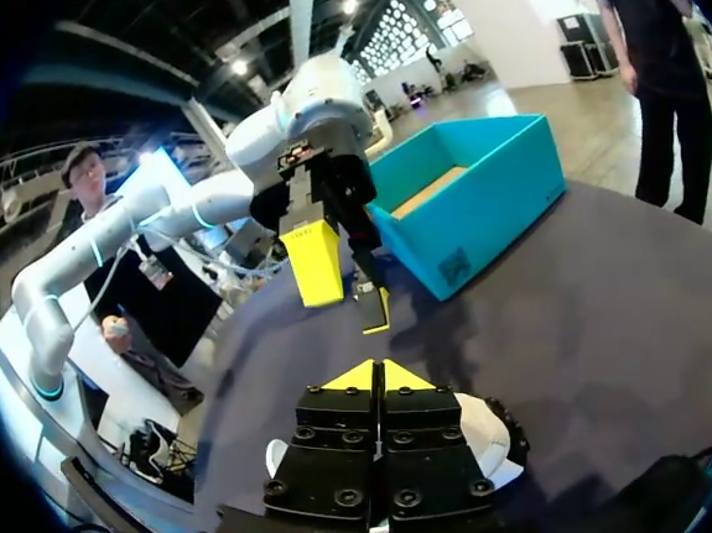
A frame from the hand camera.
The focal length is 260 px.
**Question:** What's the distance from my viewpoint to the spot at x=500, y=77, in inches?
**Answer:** 156.1 in.

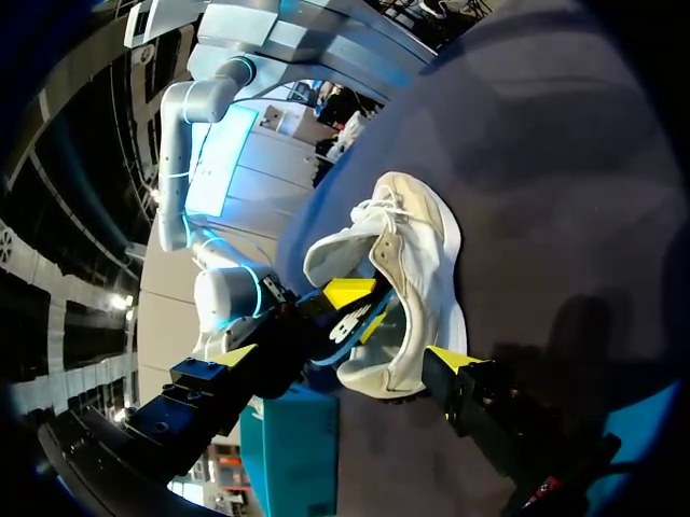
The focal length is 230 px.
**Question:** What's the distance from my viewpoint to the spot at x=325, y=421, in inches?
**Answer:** 13.3 in.

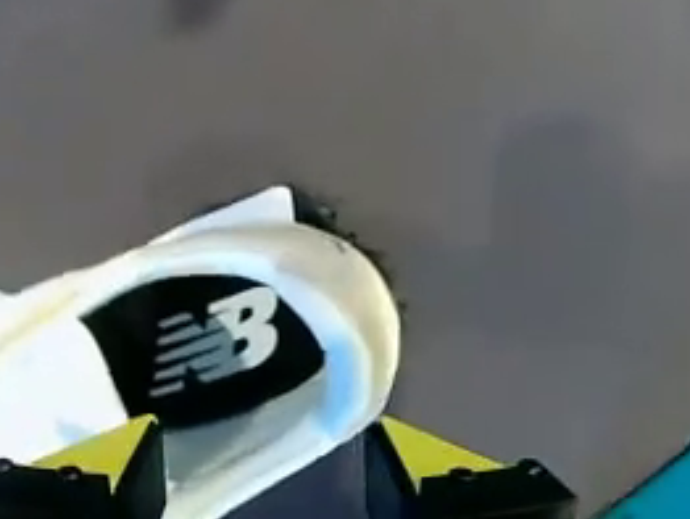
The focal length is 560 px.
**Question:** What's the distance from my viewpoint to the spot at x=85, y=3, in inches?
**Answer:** 8.7 in.

